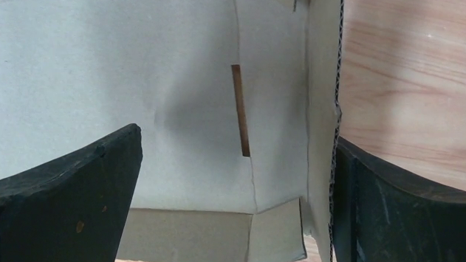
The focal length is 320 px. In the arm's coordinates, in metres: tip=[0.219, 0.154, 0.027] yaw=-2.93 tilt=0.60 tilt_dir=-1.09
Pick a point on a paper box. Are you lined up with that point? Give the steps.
Paper box: pixel (151, 22)
Going straight down, the gripper lands at: (233, 122)
Error right in the image ~ -0.037 m
Error up in the image ~ 0.050 m
Image right, in the arm's axes = (cos(yaw), sin(yaw)) = (cos(-2.93), sin(-2.93)) = (-0.978, -0.210)
Image up, in the arm's axes = (-sin(yaw), cos(yaw)) = (0.210, -0.978)
Move = error right * image right + error up * image up = -0.037 * (-0.978, -0.210) + 0.050 * (0.210, -0.978) = (0.047, -0.041) m
Target = tip + move = (0.219, 0.154) + (0.047, -0.041) = (0.266, 0.113) m
Length of the move = sqrt(0.047**2 + (-0.041)**2) = 0.062 m
Lined up (within 0.02 m)? 0.062 >= 0.02, so no
